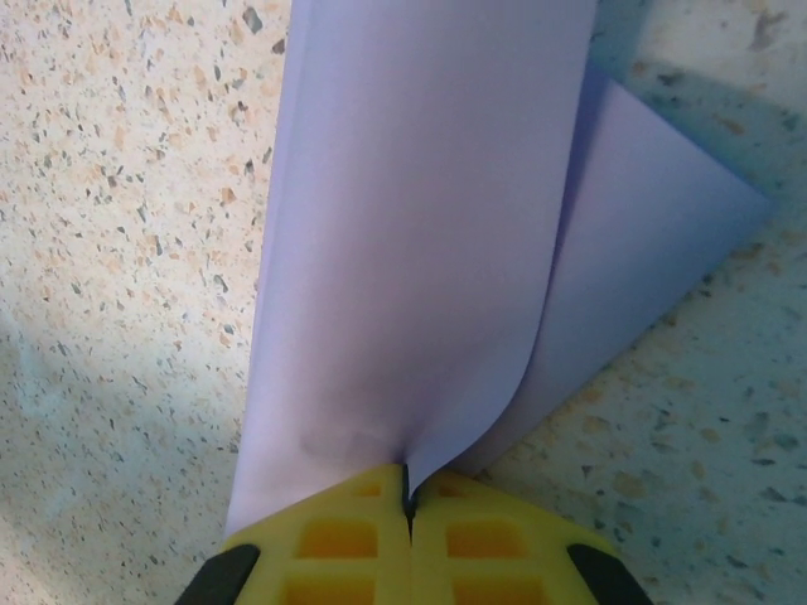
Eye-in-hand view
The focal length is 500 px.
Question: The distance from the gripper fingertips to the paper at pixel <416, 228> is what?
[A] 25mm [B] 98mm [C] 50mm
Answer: C

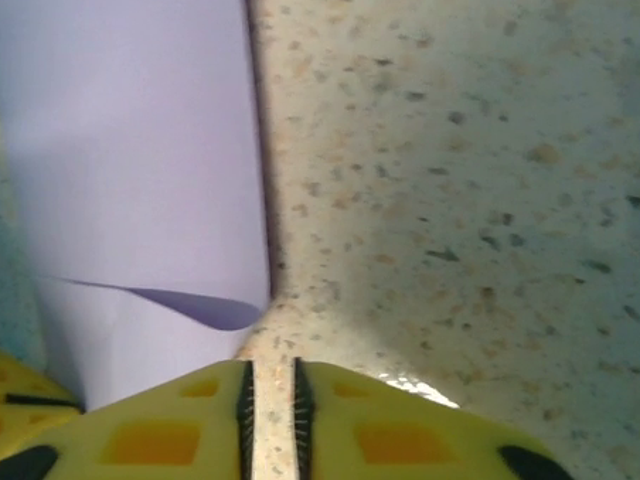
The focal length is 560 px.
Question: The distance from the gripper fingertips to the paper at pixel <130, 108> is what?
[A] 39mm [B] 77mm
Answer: B

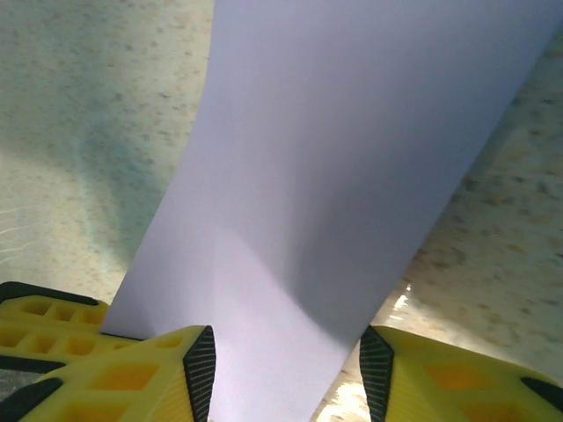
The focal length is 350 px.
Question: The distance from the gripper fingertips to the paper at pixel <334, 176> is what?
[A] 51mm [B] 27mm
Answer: A

